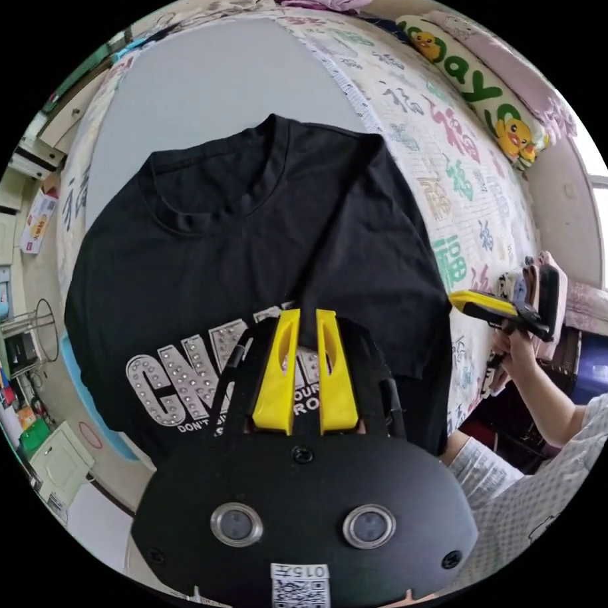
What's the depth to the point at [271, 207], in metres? 0.208
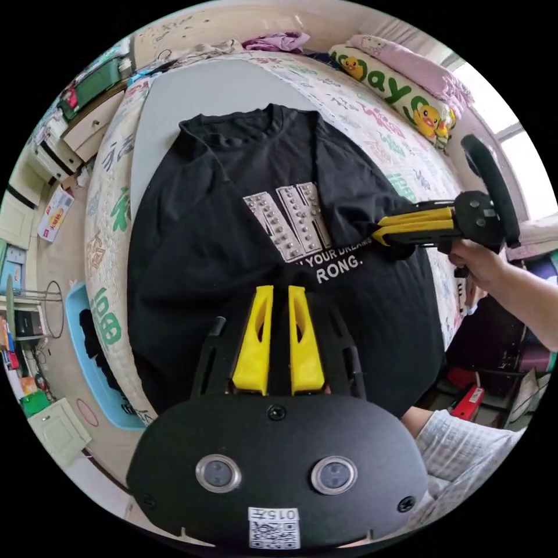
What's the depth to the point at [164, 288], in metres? 0.182
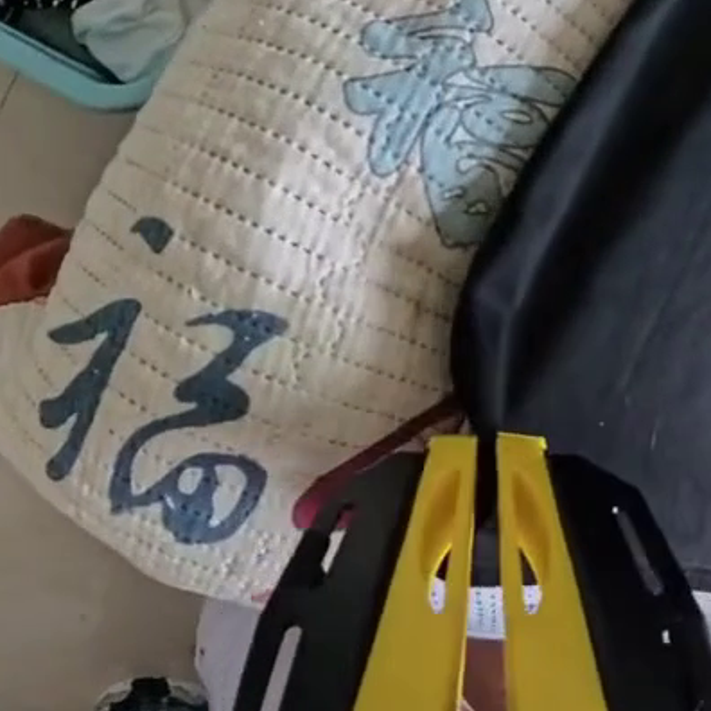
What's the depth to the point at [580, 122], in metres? 0.168
